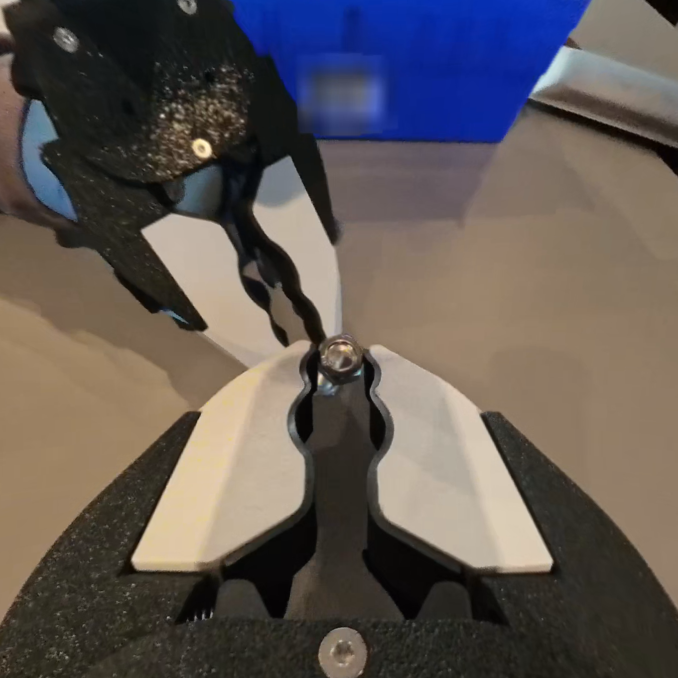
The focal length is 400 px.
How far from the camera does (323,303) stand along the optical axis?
0.600 ft

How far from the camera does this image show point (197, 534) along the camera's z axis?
2.52 inches

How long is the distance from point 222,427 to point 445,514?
0.051m

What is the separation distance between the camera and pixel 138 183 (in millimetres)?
142

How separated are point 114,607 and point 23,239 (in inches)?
9.52

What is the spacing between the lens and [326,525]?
0.543 ft

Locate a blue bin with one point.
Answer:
(409, 29)

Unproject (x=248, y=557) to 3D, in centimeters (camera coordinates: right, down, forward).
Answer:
(-1.4, 3.5, 6.0)

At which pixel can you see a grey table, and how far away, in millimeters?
[538,314], 243 millimeters

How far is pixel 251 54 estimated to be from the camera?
15.4cm

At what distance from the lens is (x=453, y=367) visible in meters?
0.216

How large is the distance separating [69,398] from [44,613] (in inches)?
6.06

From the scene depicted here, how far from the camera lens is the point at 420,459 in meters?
0.079

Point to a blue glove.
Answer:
(41, 174)

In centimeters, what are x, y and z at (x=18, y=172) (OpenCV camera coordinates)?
(-14.0, -7.1, 18.7)

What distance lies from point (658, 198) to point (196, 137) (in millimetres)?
346

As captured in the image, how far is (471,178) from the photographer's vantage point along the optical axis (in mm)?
305
